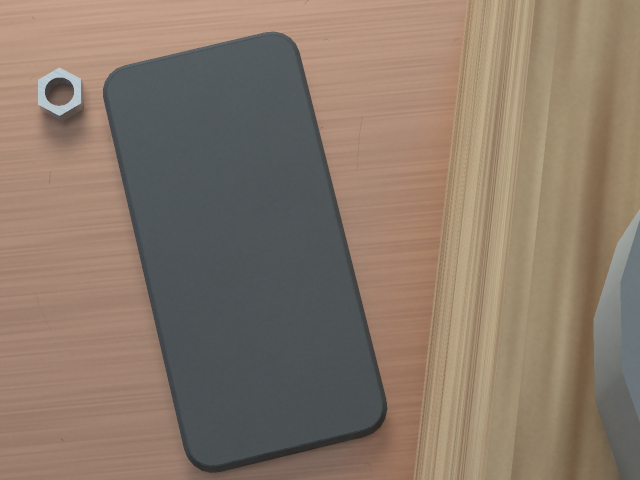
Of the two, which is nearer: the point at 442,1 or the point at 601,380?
the point at 601,380

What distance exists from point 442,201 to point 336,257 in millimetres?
46

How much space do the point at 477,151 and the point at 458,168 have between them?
14.0cm

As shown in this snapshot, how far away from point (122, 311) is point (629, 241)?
48.5 cm

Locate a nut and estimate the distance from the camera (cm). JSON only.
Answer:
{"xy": [53, 81], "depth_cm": 80.1}

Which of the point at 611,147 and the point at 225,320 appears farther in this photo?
the point at 225,320

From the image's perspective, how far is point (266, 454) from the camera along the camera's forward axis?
77.1cm

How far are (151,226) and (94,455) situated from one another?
85mm

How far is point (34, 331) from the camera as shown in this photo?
0.788 metres

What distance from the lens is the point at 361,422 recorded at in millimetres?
773

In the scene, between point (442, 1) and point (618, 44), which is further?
point (442, 1)

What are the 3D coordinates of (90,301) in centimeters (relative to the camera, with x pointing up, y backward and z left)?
(-2.2, -79.0, 8.4)

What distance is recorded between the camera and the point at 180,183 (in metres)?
0.790

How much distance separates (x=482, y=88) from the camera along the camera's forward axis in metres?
0.545

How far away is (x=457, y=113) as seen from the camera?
75.7cm

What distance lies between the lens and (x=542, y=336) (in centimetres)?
34.3

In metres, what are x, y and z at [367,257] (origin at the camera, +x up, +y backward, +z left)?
(-0.006, -0.793, -0.017)

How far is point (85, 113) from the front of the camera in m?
0.804
